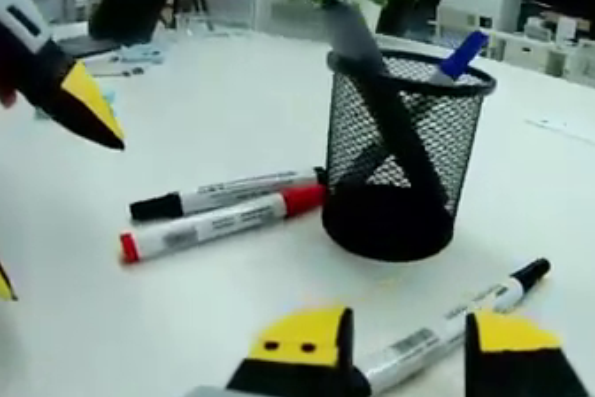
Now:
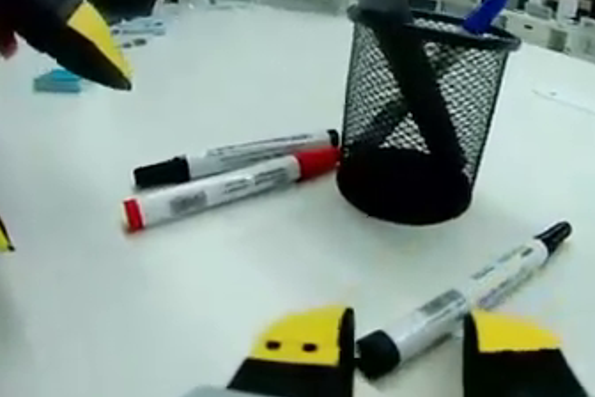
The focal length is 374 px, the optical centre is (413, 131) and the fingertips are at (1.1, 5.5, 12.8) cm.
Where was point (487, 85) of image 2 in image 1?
[462, 130]
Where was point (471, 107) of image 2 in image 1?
[449, 148]
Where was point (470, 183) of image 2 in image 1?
[451, 219]
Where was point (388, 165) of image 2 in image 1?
[372, 202]
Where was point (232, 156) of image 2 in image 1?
[222, 193]
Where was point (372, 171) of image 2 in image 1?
[356, 208]
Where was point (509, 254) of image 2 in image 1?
[484, 293]
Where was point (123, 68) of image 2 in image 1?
[115, 128]
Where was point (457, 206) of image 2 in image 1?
[438, 242]
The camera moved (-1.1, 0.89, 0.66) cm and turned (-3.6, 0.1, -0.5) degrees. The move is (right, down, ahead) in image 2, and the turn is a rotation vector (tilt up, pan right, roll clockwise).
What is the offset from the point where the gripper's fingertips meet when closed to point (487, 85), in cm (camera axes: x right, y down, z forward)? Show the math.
Match in image 1: (462, 130)
Lens distortion: too large to triangulate
Estimated depth ≈ 16.9 cm
Right of the camera = (x − centre x) × depth ÷ focal length = (487 − 413) × 16.9 ÷ 374 = 3.3 cm
Down from the camera = (y − centre y) × depth ÷ focal length = (85 − 131) × 16.9 ÷ 374 = -2.1 cm
From the fingertips = (right, down, depth) − fingertips = (3.3, -2.1, 16.9) − (1.1, 5.5, 12.8) = (2.2, -7.6, 4.1) cm
Is that point where the fingertips would close? no
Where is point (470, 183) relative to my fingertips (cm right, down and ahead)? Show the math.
Match in image 1: (451, 219)
Lens distortion: small
With the camera's turn undone = (451, 219) rotated by (3.6, -0.1, 0.5) degrees = (449, 195)
Shift in x = 449 − 470 = -21 px
Pixels from centre = 449 − 413 = 36 px
Depth = (focal length × move right − pixels from centre × move ahead) ÷ shift = (374 × (-1.1) − 36 × 0.66) ÷ (-21) = (-411.4 − 23.76) ÷ (-21) = -435.16 ÷ (-21) = 20.7 cm
Right of the camera = (x − centre x) × depth ÷ focal length = (470 − 413) × 20.7 ÷ 374 = 3.2 cm
Down from the camera = (y − centre y) × depth ÷ focal length = (183 − 131) × 20.7 ÷ 374 = 2.9 cm
From the fingertips = (right, down, depth) − fingertips = (3.2, 2.9, 20.7) − (1.1, 5.5, 12.8) = (2.1, -2.6, 7.9) cm
Is that point where the fingertips would close? no
